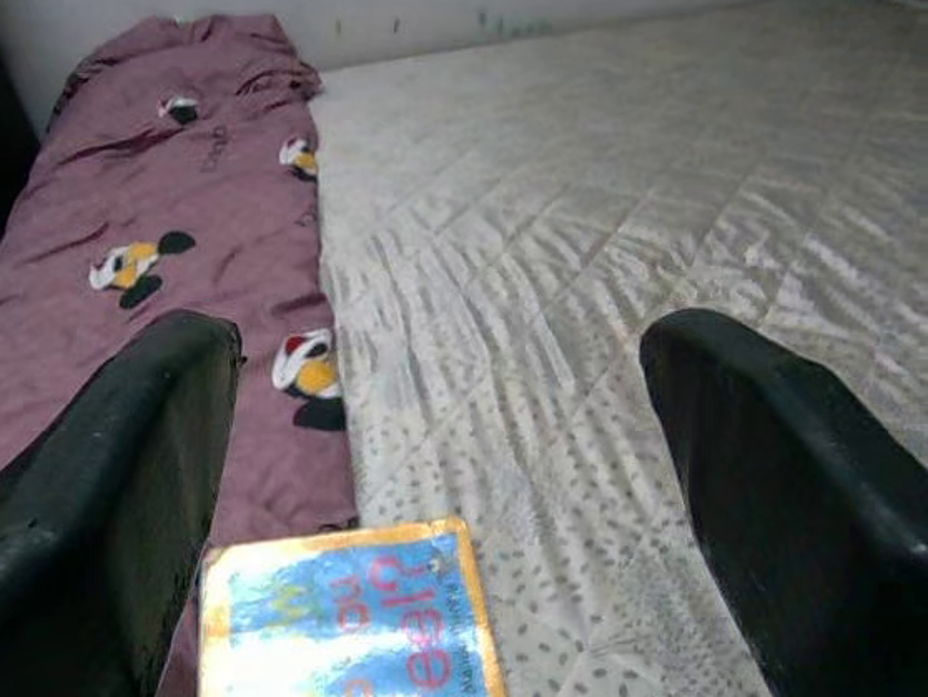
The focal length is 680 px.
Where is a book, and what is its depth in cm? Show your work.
Location: (348, 631)
Endpoints: (200, 608), (484, 608)
Size in the image = 484 − 200 = 284 px
Actual size ≈ 18.6 cm
Depth = focal length × actual size / size in the image = 680 × 18.6 / 284 = 44.5 cm
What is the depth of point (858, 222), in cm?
77.2
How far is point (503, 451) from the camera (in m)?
0.568
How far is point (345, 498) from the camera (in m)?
0.534
